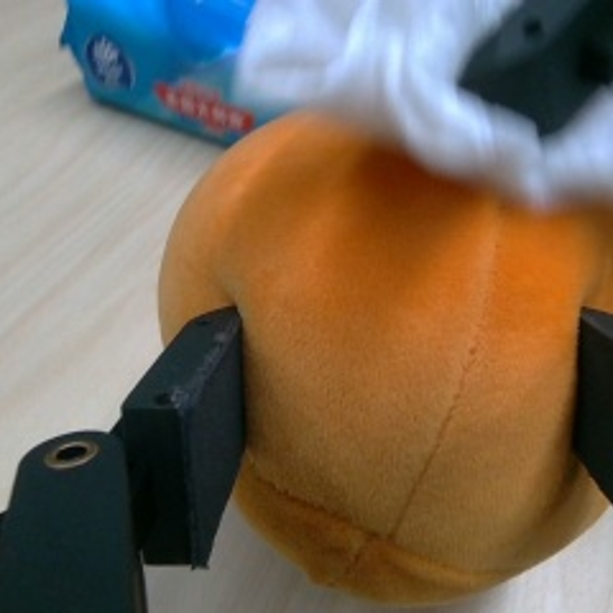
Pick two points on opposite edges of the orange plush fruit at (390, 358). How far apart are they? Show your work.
Real span ≈ 6.7 cm
Opposite edges: (325, 582), (443, 178)
Span in pixels = √((443 − 325)² + (582 − 178)²) = 421 px
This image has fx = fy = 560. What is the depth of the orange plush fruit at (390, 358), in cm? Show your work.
Depth = focal length × real span / span in pixels = 560 × 6.7 / 421 = 8.9 cm
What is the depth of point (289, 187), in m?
0.090
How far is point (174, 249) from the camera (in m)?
0.104
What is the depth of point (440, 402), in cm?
7.9
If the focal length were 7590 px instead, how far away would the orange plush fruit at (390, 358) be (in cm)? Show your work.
Depth = focal length × real span / span in pixels = 7590 × 6.7 / 421 = 120.8 cm
